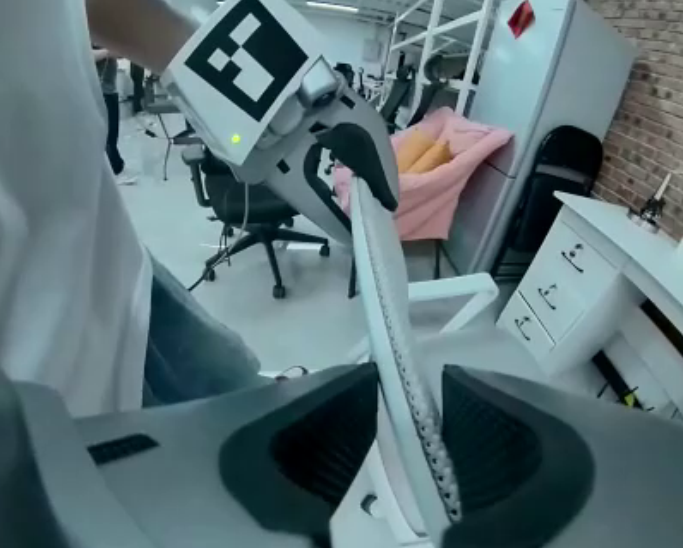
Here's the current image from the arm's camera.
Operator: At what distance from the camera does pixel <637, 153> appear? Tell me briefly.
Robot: It's 61.1 cm away.
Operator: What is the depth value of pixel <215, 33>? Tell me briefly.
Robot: About 10.6 cm from the camera.
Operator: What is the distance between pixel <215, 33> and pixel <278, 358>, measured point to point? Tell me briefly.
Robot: Best guess: 107.4 cm.
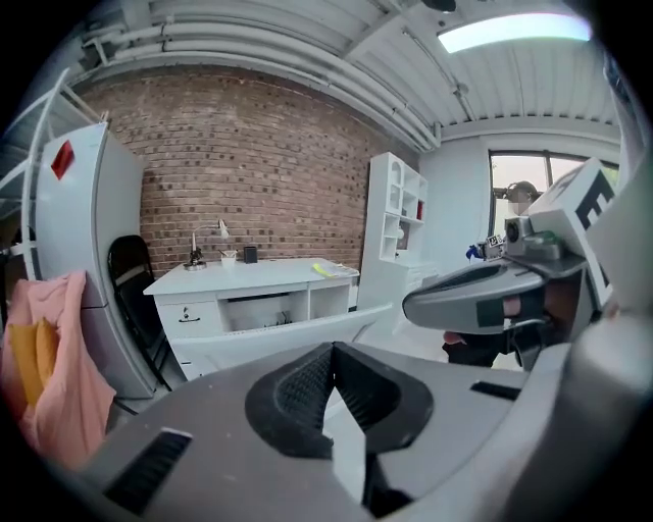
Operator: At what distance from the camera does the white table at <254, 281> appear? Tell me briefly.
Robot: It's 76.8 cm away.
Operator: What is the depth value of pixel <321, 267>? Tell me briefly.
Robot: About 99.1 cm from the camera.
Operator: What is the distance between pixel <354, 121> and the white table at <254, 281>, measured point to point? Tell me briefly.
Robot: Best guess: 197.8 cm.
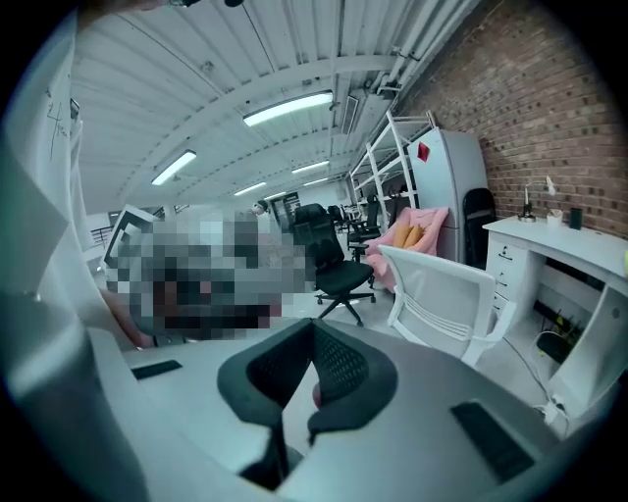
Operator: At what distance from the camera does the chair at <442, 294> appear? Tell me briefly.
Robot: It's 38.8 cm away.
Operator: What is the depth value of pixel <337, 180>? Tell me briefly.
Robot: About 506.5 cm from the camera.
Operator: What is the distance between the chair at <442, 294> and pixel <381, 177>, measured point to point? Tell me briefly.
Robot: Best guess: 252.1 cm.
